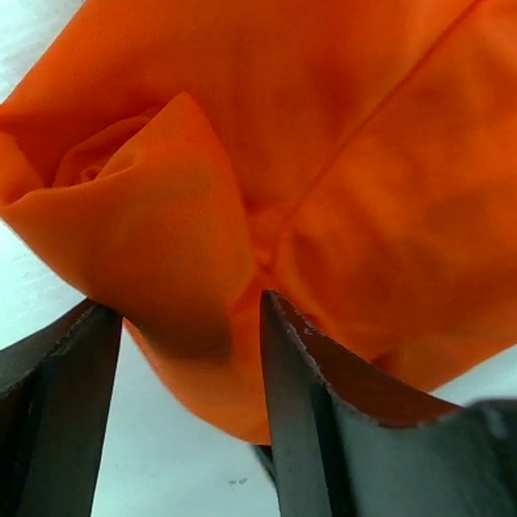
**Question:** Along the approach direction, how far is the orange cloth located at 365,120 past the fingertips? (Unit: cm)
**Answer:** 6.4

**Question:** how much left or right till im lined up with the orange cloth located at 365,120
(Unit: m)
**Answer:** right by 0.059

